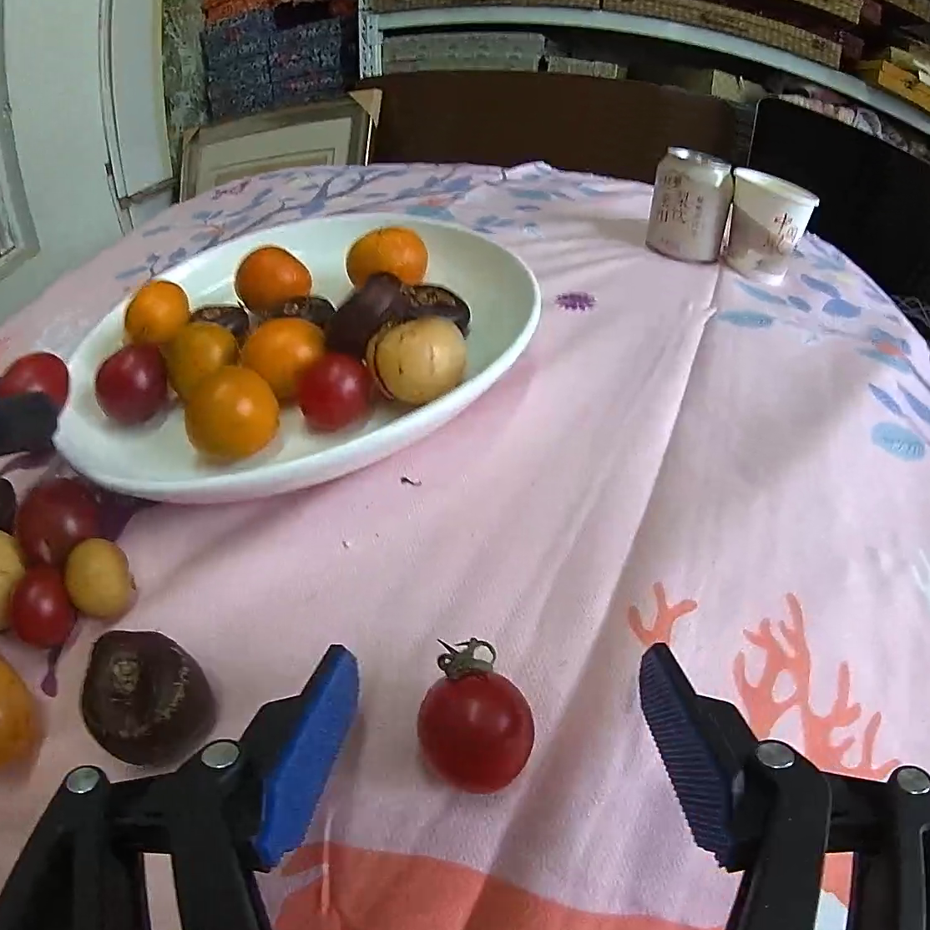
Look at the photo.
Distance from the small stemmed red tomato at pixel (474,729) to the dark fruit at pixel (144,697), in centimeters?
~9.3 cm

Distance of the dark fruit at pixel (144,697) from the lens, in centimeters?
~11.2 cm

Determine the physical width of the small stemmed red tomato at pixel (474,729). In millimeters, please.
~28 mm

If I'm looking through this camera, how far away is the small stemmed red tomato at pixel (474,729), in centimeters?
~10.9 cm

